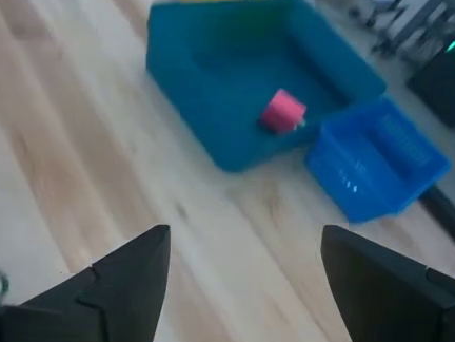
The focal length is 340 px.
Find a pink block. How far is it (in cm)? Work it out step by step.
Position in the image: (282, 116)
Endpoints: (273, 130), (294, 99)
Apparent span = sqrt((294 - 273)**2 + (130 - 99)**2) = 37 px
Physical span ~ 4.2 cm
Depth = focal length * physical span / apparent span = 340 * 4.2 / 37 = 38.6 cm
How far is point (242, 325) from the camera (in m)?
0.268
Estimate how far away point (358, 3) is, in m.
2.927
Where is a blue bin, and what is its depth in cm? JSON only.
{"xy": [374, 162], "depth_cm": 44.0}
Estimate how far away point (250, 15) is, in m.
0.440
